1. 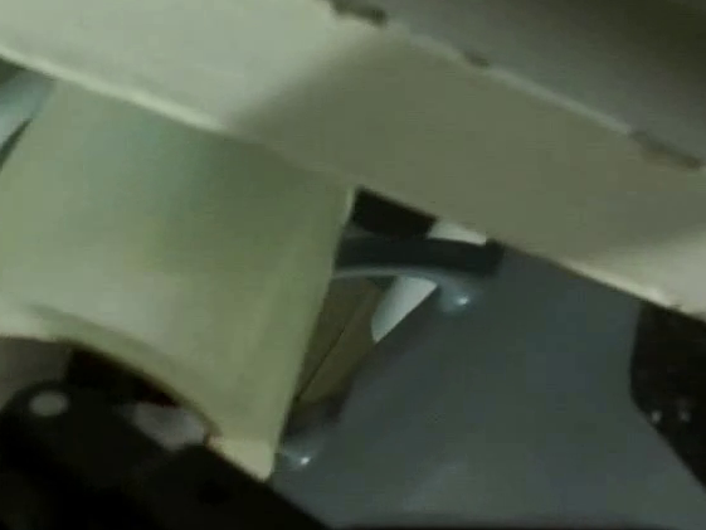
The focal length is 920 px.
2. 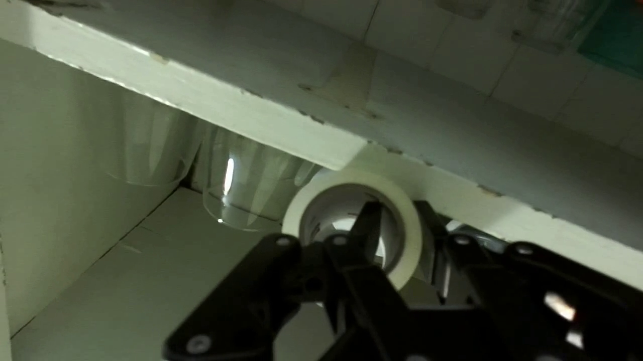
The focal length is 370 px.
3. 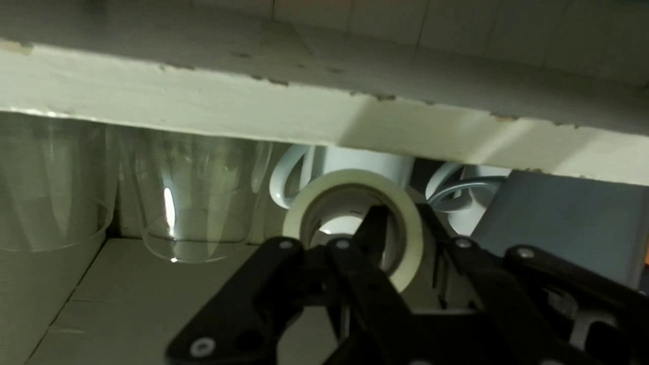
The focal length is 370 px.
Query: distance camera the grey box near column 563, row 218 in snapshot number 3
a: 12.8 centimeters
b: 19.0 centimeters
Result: b
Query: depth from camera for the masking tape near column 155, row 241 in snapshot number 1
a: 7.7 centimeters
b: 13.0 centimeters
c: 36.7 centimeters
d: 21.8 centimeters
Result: b
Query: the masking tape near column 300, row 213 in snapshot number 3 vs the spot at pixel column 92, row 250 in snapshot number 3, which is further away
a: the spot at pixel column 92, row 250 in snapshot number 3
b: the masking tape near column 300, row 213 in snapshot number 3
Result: a
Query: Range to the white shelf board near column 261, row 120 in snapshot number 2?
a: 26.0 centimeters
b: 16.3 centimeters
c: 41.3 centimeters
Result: b
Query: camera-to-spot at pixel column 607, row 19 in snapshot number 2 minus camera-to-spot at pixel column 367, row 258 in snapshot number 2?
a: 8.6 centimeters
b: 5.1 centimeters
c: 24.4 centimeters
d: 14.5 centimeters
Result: c
